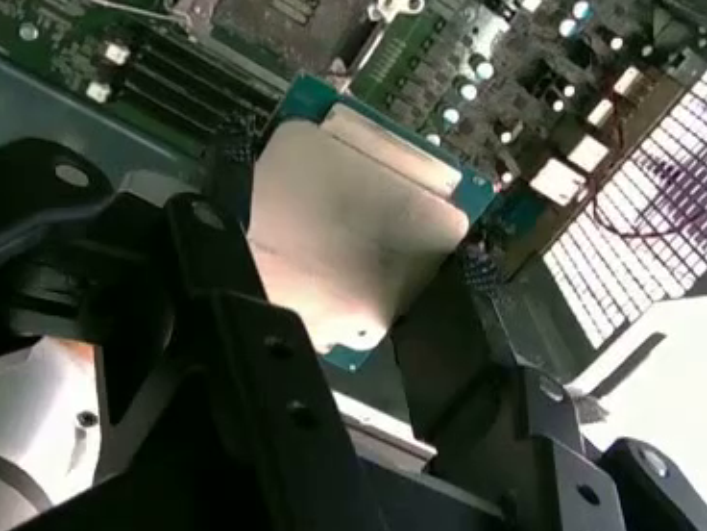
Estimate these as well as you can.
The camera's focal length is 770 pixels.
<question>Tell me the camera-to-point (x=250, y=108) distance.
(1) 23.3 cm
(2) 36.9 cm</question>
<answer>(2)</answer>
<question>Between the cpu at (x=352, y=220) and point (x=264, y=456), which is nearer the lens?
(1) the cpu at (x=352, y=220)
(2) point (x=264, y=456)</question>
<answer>(2)</answer>
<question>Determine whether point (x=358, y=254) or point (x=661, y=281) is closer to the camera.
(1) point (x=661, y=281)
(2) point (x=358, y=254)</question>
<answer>(2)</answer>
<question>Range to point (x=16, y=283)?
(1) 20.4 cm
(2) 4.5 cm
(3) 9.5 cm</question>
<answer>(3)</answer>
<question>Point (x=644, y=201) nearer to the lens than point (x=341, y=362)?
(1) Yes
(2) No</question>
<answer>(2)</answer>
